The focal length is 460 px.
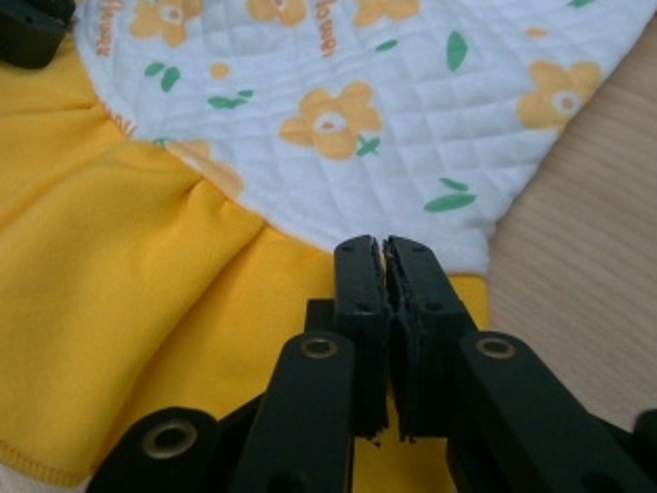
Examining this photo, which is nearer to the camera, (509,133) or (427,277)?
(427,277)

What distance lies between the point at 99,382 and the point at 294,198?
6.2 cm

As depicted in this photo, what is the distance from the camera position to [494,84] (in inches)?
5.51

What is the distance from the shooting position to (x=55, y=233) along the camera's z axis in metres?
0.10

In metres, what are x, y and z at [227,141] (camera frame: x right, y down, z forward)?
(-0.029, -0.031, 0.134)

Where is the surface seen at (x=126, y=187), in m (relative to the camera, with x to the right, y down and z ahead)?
(-0.048, -0.014, 0.110)

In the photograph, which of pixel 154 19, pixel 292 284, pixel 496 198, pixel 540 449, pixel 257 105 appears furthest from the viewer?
pixel 154 19

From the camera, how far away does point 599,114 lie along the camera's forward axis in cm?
14.5

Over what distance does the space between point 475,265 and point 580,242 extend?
31mm

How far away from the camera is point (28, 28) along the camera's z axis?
166 mm

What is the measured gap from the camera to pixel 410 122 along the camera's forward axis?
141mm

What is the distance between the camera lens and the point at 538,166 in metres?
0.14

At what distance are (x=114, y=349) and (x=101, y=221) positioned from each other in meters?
0.03

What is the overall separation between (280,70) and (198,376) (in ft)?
0.35

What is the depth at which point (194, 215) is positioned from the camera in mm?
116

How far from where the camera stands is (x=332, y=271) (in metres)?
0.11

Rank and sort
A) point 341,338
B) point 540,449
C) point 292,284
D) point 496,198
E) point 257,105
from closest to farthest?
point 540,449 → point 341,338 → point 292,284 → point 496,198 → point 257,105

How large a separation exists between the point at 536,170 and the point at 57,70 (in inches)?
6.93

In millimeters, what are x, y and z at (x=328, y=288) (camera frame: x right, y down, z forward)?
(0, 10, 106)

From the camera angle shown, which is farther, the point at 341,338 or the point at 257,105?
the point at 257,105

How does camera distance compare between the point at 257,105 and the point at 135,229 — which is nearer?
the point at 135,229

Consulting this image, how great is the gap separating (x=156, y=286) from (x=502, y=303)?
3.39 inches

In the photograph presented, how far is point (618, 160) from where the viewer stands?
0.14 metres
